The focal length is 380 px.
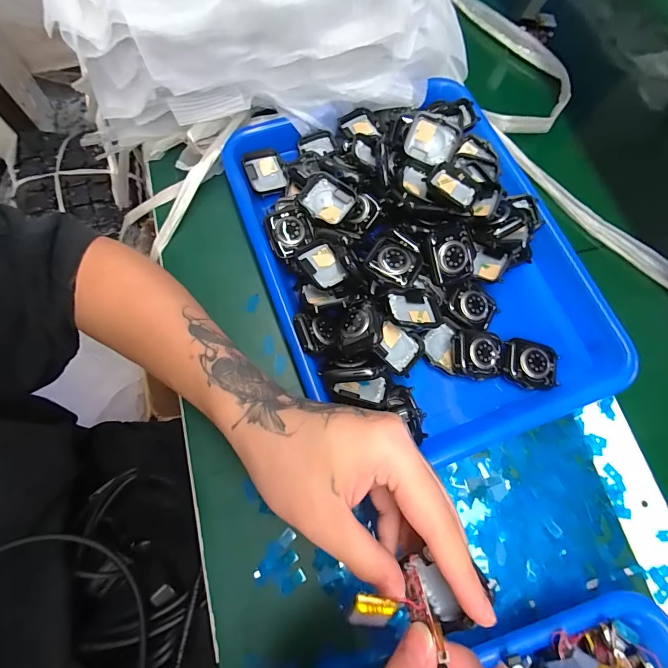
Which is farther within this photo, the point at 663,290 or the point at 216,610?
the point at 663,290

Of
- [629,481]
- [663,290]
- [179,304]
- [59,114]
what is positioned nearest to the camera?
[179,304]

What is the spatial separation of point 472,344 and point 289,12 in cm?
29.0

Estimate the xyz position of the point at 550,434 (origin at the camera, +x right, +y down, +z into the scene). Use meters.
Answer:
(0.172, 0.080, 0.301)

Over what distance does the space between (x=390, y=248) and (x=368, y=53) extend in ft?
0.607

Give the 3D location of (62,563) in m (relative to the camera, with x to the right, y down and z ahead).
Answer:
(-0.204, 0.172, 0.284)

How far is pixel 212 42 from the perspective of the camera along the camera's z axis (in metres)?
0.288

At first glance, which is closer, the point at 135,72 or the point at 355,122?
the point at 135,72

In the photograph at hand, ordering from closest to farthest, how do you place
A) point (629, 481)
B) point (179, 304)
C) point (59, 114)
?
point (179, 304)
point (629, 481)
point (59, 114)

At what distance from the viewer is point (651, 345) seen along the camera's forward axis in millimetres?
371

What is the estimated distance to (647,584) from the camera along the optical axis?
27.0cm

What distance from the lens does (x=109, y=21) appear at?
0.263 m

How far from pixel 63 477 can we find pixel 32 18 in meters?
1.590

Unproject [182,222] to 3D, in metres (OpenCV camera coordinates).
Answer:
(-0.139, -0.102, 0.347)

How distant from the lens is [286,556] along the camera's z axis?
0.880ft

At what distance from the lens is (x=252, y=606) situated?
0.847 ft

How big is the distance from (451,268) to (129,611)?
37.0 cm

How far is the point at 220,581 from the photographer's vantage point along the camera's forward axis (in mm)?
263

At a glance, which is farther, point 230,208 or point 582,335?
point 230,208

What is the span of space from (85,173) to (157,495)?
2.989 feet

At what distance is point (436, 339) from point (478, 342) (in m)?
0.034

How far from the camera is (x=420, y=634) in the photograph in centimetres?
16.9

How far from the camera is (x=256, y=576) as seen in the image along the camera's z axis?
0.863 ft
